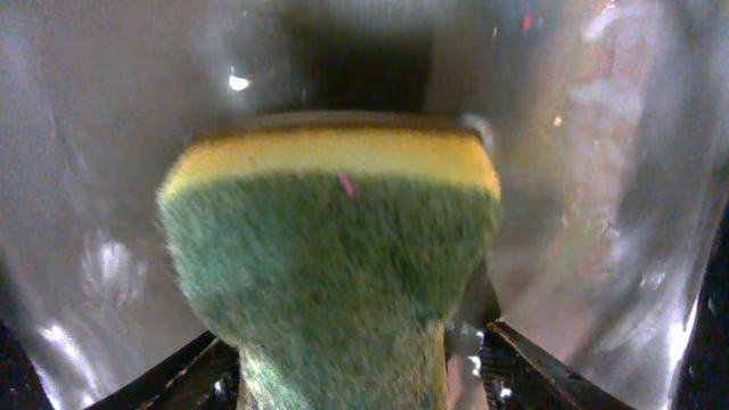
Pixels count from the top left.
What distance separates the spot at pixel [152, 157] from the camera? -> It's 7.7 centimetres away.
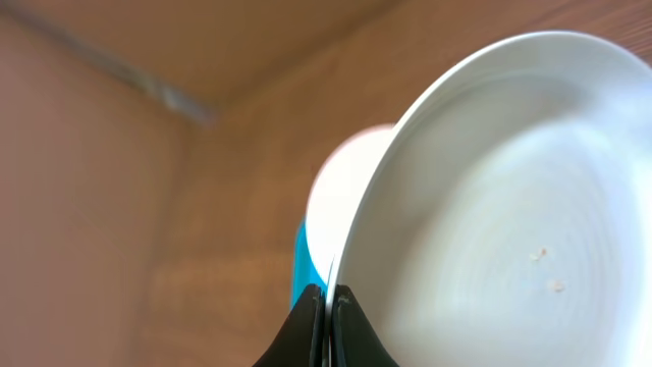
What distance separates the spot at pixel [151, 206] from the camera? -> It's 77.5 centimetres away.
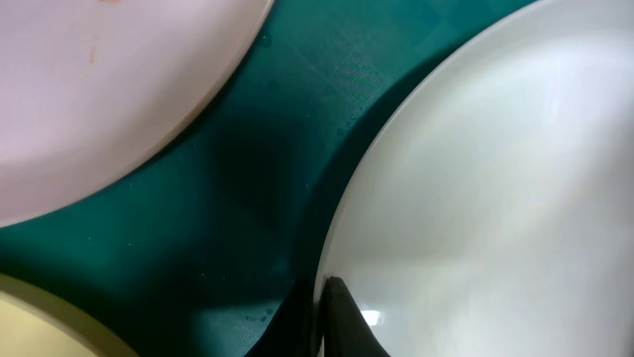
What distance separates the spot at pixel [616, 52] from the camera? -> It's 9.7 centimetres away.
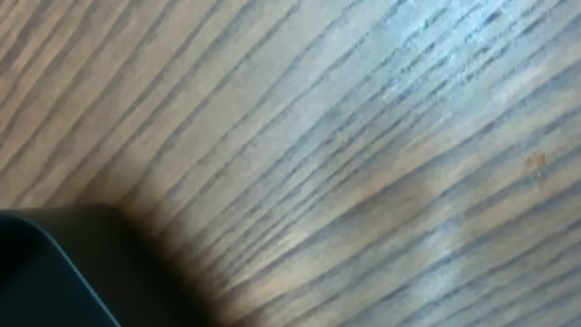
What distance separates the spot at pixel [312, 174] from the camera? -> It's 19.8 centimetres away.
